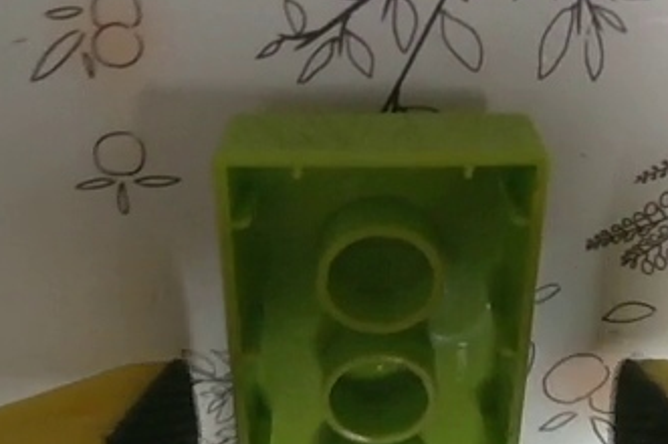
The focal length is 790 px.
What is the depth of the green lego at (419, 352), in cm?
8.3
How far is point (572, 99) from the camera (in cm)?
8.7
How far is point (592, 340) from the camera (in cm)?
10.0
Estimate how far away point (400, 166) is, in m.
0.075
